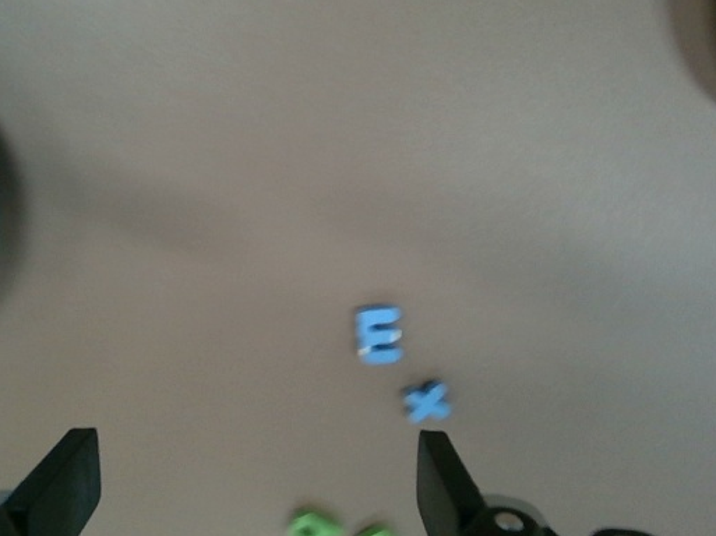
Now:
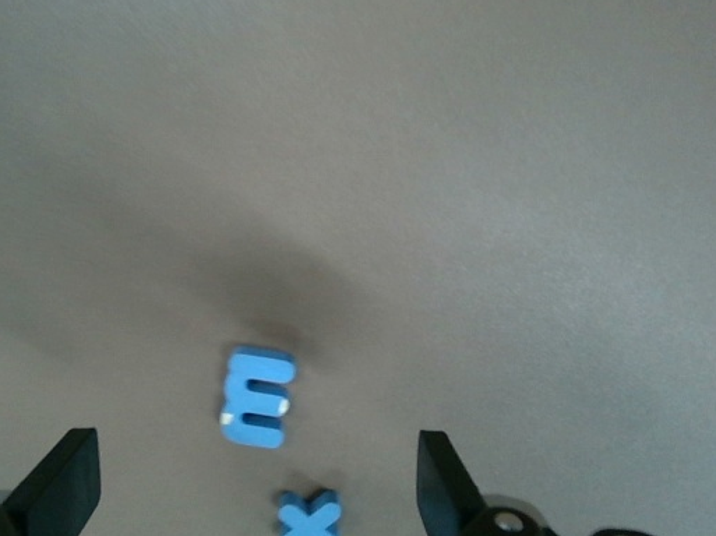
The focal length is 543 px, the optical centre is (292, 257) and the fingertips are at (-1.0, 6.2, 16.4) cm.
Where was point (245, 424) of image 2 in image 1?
[373, 352]
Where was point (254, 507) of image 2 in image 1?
[387, 402]
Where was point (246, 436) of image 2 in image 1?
[374, 359]
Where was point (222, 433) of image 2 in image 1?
[358, 360]
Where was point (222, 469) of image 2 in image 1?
[360, 382]
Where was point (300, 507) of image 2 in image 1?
[418, 394]
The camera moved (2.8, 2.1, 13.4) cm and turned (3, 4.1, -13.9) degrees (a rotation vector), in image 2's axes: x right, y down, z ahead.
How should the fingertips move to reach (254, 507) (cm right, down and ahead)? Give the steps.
In image 1: (387, 402)
Lens distortion: small
Without the rotation = (387, 402) rotated by (-3, -4.1, 13.9) degrees = (308, 446)
Disparity in y = 446 − 507 = -61 px
Pixels from centre = 446 − 257 = 189 px
Depth = (focal length × move down − pixels from centre × move ahead) / disparity = (543 × 2.1 − 189 × 13.4) / (-61) = (1140.3 − 2532.6) / (-61) = -1392.3 / (-61) = 22.8 cm
Right of the camera = (x − centre x) × depth / focal length = (254 − 292) × 22.8 / 543 = -1.6 cm
Down from the camera = (y − centre y) × depth / focal length = (507 − 257) × 22.8 / 543 = 10.5 cm
From the fingertips = (right, down, depth) − fingertips = (-1.6, 10.5, 22.8) − (-1.0, 6.2, 16.4) = (-0.6, 4.3, 6.4) cm
If I closed now, would that point be between the fingertips? no
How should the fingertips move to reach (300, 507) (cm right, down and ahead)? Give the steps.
In image 1: (418, 394)
Lens distortion: small
Without the rotation = (418, 394) rotated by (-3, -4.1, 13.9) degrees = (340, 444)
Disparity in y = 444 − 507 = -63 px
Pixels from centre = 444 − 257 = 187 px
Depth = (focal length × move down − pixels from centre × move ahead) / disparity = (543 × 2.1 − 187 × 13.4) / (-63) = (1140.3 − 2505.8) / (-63) = -1365.5 / (-63) = 21.7 cm
Right of the camera = (x − centre x) × depth / focal length = (300 − 292) × 21.7 / 543 = 0.3 cm
Down from the camera = (y − centre y) × depth / focal length = (507 − 257) × 21.7 / 543 = 10.0 cm
From the fingertips = (right, down, depth) − fingertips = (0.3, 10.0, 21.7) − (-1.0, 6.2, 16.4) = (1.3, 3.8, 5.3) cm
If I closed now, would that point be between the fingertips? no
